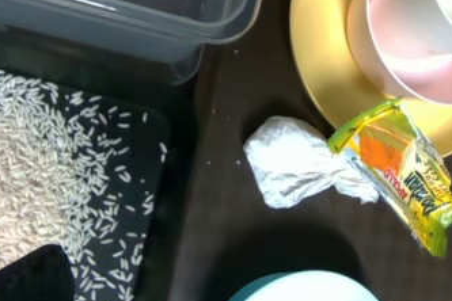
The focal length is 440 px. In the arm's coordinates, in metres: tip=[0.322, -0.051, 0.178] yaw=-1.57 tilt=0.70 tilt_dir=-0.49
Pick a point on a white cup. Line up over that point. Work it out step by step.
White cup: at (449, 8)
Where the gripper would land: (152, 208)
Gap right in the image ≈ 0.154 m
Gap up in the image ≈ 0.118 m
Image right, in the arm's axes = (cos(yaw), sin(yaw)) = (cos(-1.57), sin(-1.57)) = (0.001, -1.000)
Image up, in the arm's axes = (-sin(yaw), cos(yaw)) = (1.000, 0.001)
Move = gap right · image right + gap up · image up = 0.154 · (0.001, -1.000) + 0.118 · (1.000, 0.001) = (0.118, -0.154) m
Target = tip + move = (0.322, -0.051) + (0.118, -0.154) = (0.440, -0.205) m
Distance to move = √(0.118² + (-0.154)²) = 0.194 m
Already lined up (within 0.02 m)? 0.194 ≥ 0.02, so no
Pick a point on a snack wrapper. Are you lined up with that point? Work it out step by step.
Snack wrapper: at (380, 141)
Where the gripper would land: (152, 208)
Gap right in the image ≈ 0.131 m
Gap up in the image ≈ 0.042 m
Image right, in the arm's axes = (cos(yaw), sin(yaw)) = (cos(-1.57), sin(-1.57)) = (0.001, -1.000)
Image up, in the arm's axes = (-sin(yaw), cos(yaw)) = (1.000, 0.001)
Move = gap right · image right + gap up · image up = 0.131 · (0.001, -1.000) + 0.042 · (1.000, 0.001) = (0.042, -0.131) m
Target = tip + move = (0.322, -0.051) + (0.042, -0.131) = (0.364, -0.182) m
Distance to move = √(0.042² + (-0.131)²) = 0.138 m
Lined up (within 0.02 m)? 0.138 ≥ 0.02, so no
